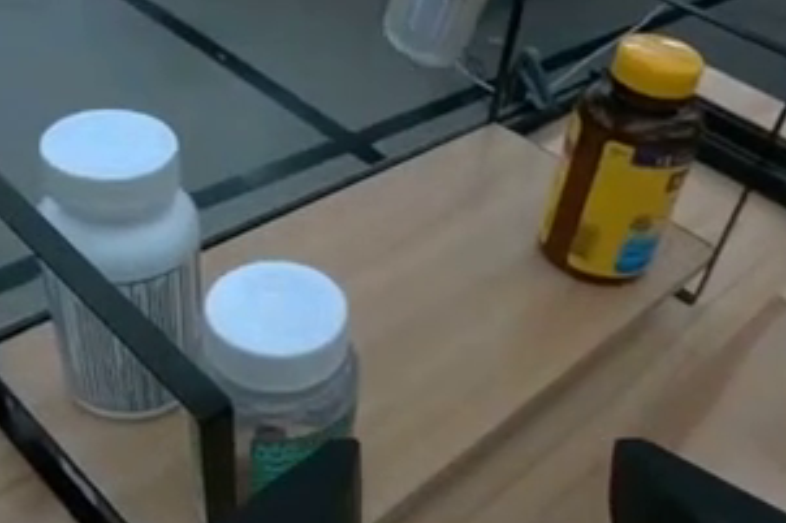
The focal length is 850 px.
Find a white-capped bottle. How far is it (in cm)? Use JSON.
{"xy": [433, 16], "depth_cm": 47.0}
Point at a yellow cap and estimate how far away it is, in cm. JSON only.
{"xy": [654, 66], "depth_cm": 43.6}
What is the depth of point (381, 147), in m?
2.453
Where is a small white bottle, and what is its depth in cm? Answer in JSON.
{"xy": [115, 206], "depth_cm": 32.1}
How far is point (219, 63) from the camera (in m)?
2.675
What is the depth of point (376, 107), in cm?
262.0
